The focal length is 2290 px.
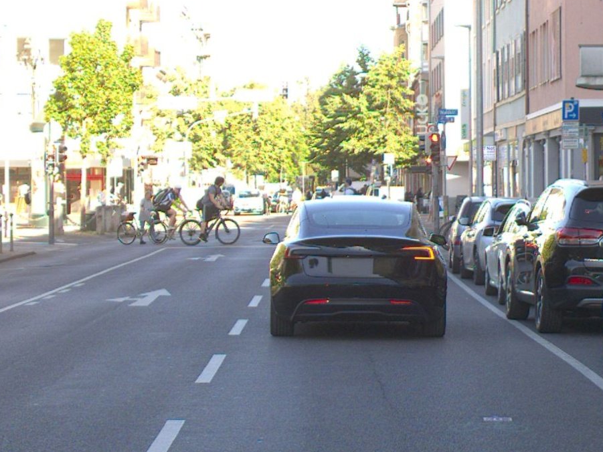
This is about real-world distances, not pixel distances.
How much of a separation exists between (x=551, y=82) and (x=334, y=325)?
53753mm

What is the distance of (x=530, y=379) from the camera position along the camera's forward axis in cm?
1857

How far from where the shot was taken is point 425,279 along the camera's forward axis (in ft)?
75.2

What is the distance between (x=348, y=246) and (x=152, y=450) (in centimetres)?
973

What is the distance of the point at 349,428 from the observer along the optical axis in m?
14.6

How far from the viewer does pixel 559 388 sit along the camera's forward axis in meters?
17.8

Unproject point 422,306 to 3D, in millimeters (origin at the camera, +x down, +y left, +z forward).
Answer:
(795, -1204, 22812)

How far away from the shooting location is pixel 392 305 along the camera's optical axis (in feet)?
75.1

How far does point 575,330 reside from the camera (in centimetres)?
2489

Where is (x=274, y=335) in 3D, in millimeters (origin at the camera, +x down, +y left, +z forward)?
(1143, 276, 23933)

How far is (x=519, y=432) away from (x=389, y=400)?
235cm

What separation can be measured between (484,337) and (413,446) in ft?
33.7

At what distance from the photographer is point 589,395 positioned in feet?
55.9

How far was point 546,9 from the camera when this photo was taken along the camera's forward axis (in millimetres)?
78921

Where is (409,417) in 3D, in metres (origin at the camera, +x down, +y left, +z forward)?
(1.28, -0.72, 15.43)

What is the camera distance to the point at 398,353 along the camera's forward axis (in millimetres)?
21370
